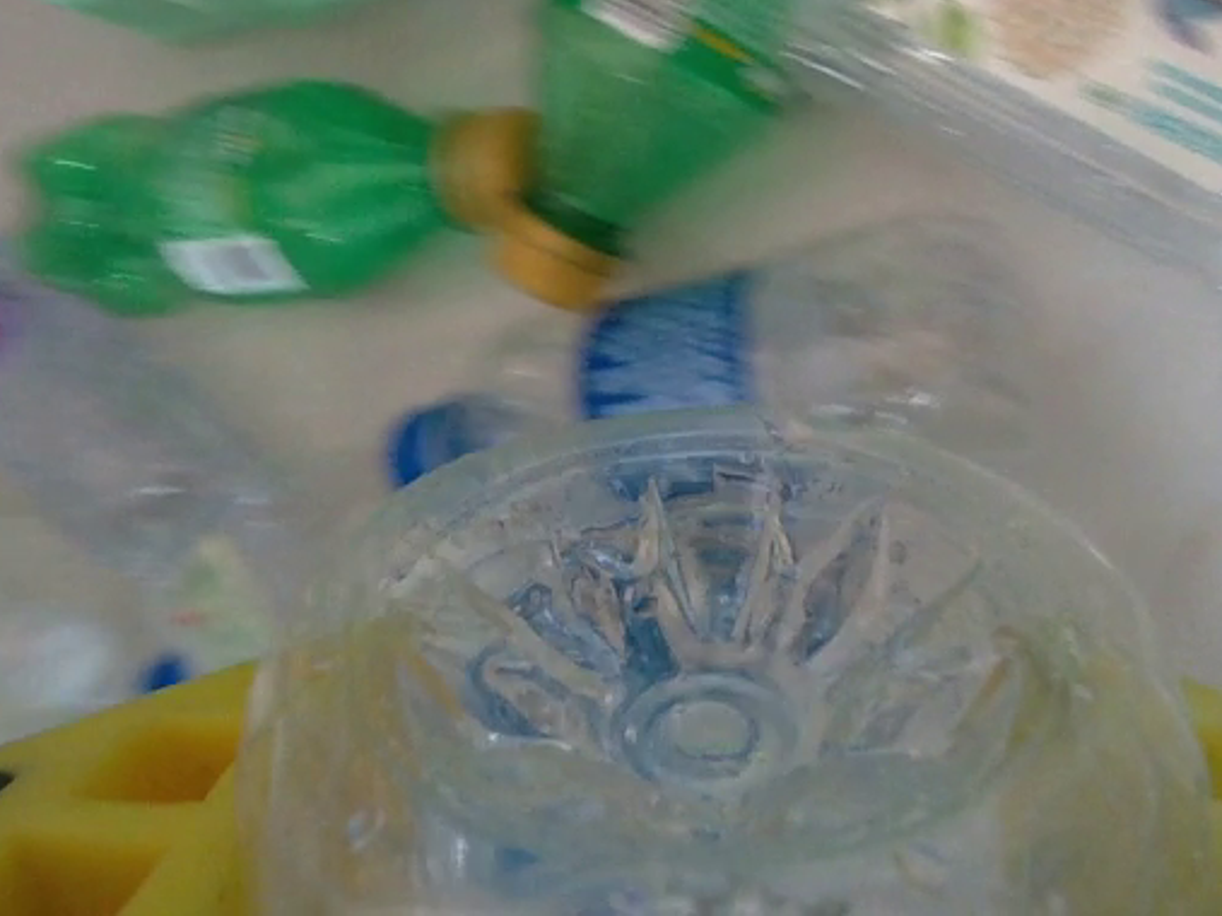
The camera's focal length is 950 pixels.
Measured along its longest side, the yellow cap at [555, 266] is about 3 centimetres.
The translucent white bottle at [885, 324] and the yellow cap at [555, 266] sit about 8 centimetres from each other.
The z-distance from the camera to the yellow cap at [555, 266] is 22 centimetres.
